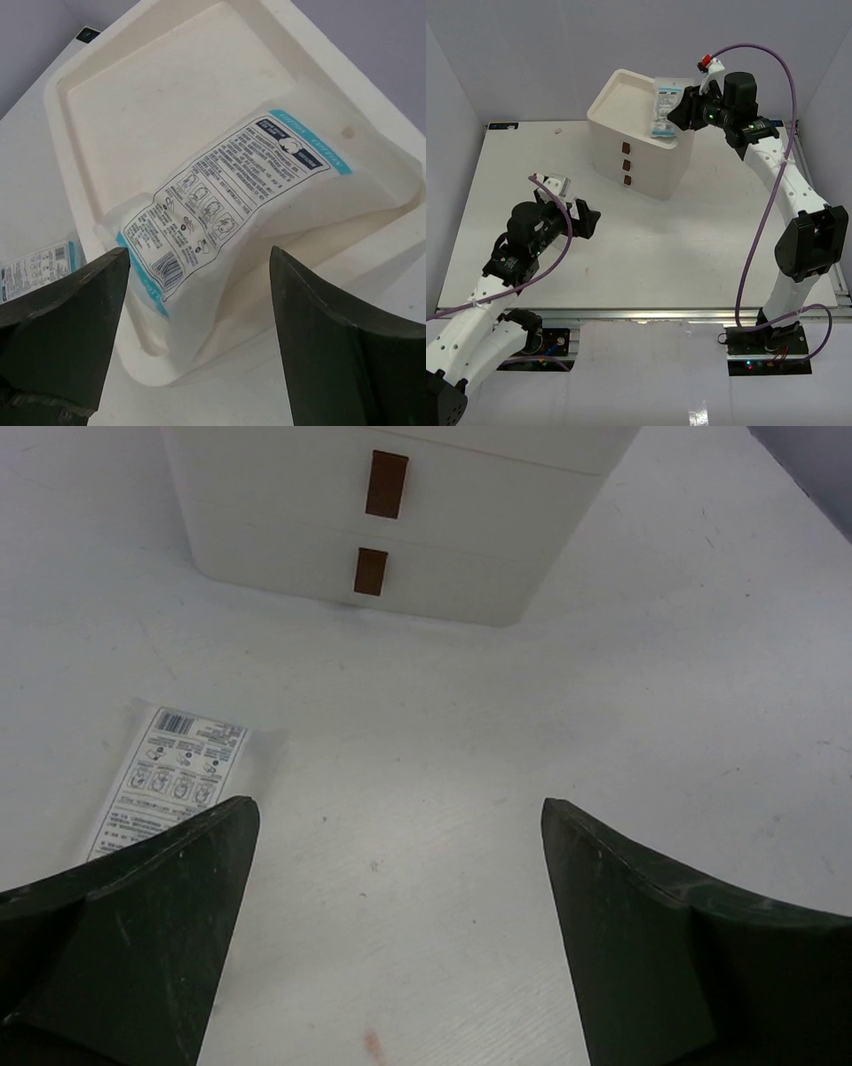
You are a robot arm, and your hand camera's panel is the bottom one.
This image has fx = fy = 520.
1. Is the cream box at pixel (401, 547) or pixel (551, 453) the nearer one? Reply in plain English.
Of the cream box at pixel (401, 547) and pixel (551, 453), the shallower in depth is pixel (551, 453).
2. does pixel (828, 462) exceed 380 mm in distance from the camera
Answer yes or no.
Yes
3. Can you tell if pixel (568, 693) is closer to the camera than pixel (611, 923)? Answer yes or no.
No
